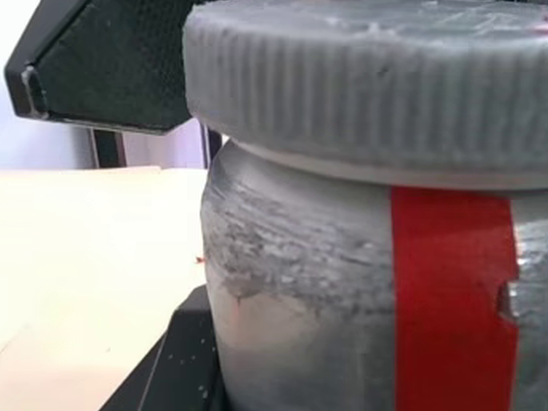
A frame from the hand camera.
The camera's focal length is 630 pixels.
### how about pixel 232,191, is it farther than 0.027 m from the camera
yes

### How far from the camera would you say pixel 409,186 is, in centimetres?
5.4 cm

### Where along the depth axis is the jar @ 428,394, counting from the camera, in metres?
0.054 m

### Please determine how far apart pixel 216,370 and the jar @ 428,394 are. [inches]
1.0 in

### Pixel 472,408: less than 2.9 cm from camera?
no

